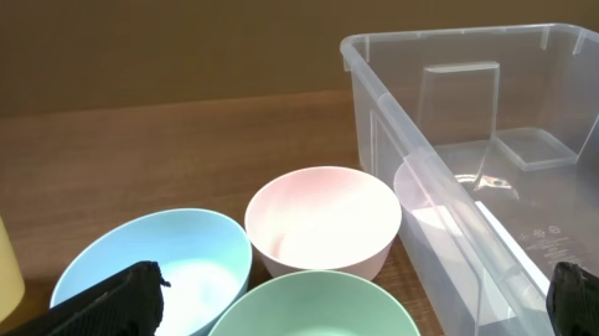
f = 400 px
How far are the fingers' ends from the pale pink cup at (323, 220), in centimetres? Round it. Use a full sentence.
The distance separating the pale pink cup at (323, 220) from the fingertips is 27 cm.
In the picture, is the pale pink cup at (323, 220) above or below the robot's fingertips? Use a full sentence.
The pale pink cup at (323, 220) appears above the robot's fingertips in the picture.
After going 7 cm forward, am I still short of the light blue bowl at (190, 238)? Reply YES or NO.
YES
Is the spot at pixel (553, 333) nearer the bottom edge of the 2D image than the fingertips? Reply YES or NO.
YES.
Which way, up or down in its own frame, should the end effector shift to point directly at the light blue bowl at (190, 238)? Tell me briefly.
You'd move down.
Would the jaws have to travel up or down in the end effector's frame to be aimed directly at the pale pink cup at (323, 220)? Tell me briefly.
You'd move down.
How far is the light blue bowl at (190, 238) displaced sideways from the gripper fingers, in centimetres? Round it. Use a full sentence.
Measured sideways from the fingers, the position of the light blue bowl at (190, 238) is 13 cm to the left.
